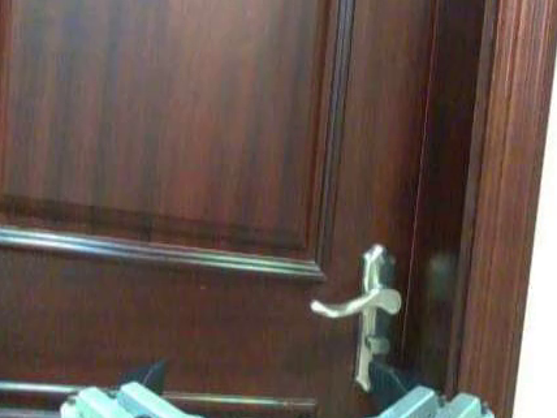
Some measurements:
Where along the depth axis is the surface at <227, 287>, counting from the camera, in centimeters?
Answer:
51.4 cm.
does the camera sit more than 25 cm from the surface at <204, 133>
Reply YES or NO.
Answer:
YES.
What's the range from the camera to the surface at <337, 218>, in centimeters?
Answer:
54.8 cm.
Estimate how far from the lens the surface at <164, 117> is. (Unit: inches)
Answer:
19.4 in.
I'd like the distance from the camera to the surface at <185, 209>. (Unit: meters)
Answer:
0.500 m.
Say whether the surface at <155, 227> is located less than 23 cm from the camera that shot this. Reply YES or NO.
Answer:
NO.
